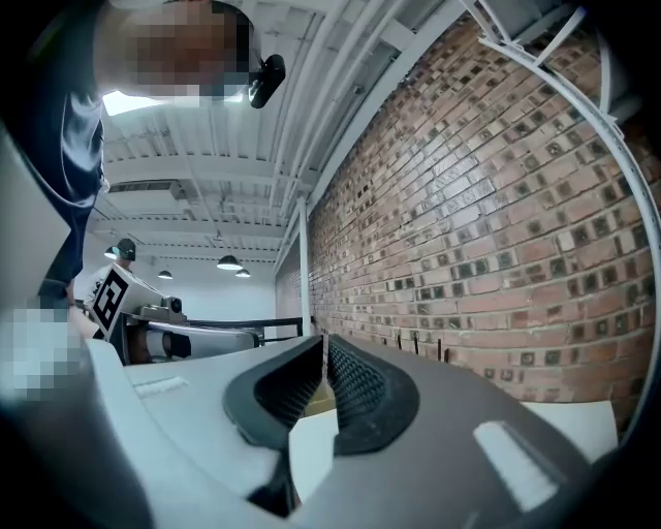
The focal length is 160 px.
[request] does the camera sit more than 3 m from point (345, 215)
[reply] No
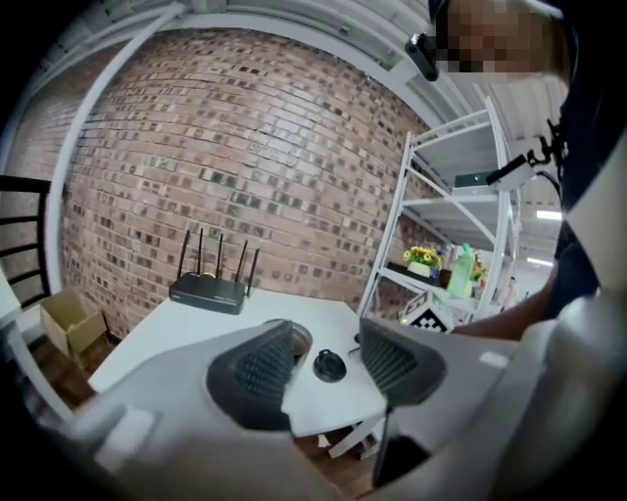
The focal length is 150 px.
[request] does the camera sit more than 2 m from point (350, 171)
[reply] No
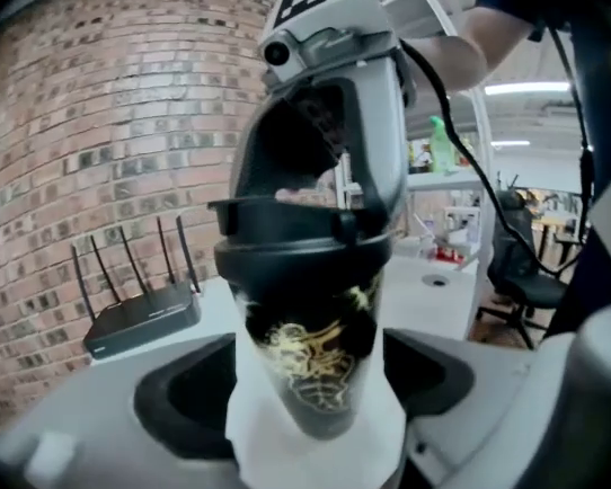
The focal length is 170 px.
[request] does the camera sit more than 0.9 m from point (156, 179)
[reply] No
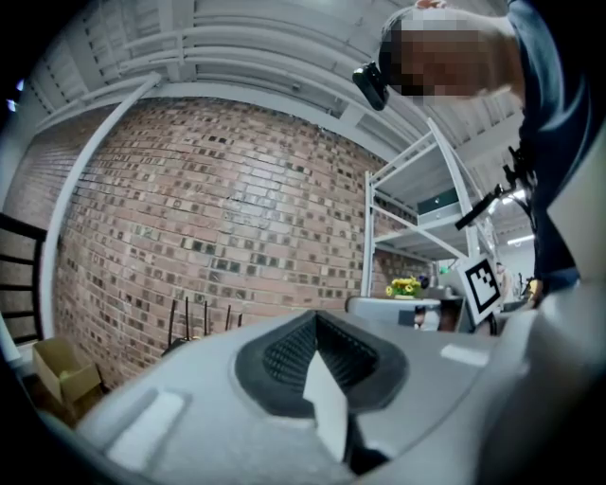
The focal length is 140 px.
[request] does the camera sit more than 1 m from point (227, 199)
[reply] No
